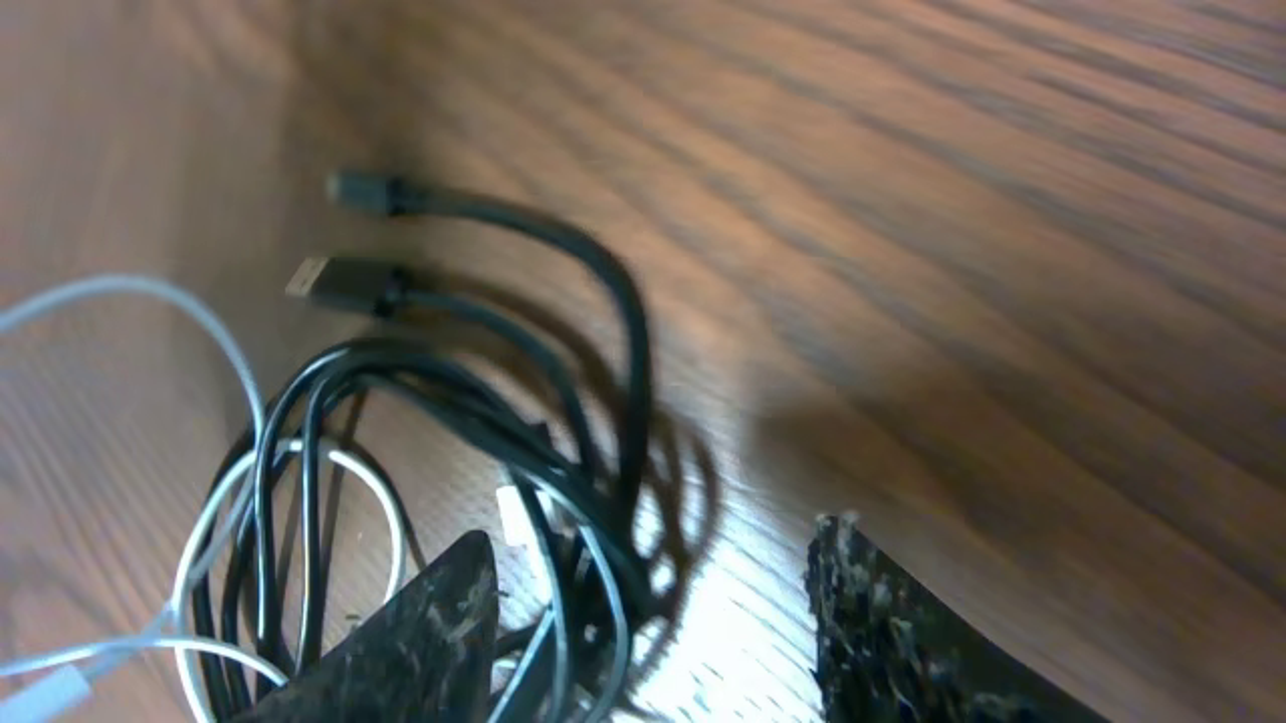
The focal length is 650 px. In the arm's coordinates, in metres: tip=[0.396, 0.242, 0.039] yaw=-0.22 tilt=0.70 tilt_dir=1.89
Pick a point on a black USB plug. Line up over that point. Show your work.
Black USB plug: at (354, 284)
Spot straight below the gripper: (725, 556)
Gap right in the image ≈ -0.106 m
Gap up in the image ≈ 0.069 m
Image right, in the arm's axes = (cos(yaw), sin(yaw)) = (cos(-0.22), sin(-0.22)) = (0.976, -0.218)
Image up, in the arm's axes = (-sin(yaw), cos(yaw)) = (0.218, 0.976)
Move = gap right × image right + gap up × image up = -0.106 × (0.976, -0.218) + 0.069 × (0.218, 0.976) = (-0.088, 0.090) m
Goal = tip + move = (0.396, 0.242) + (-0.088, 0.090) = (0.308, 0.332) m
Length of the move = √((-0.088)² + 0.090²) = 0.126 m
Lined up before the move (within 0.02 m)? 0.126 ≥ 0.02, so no
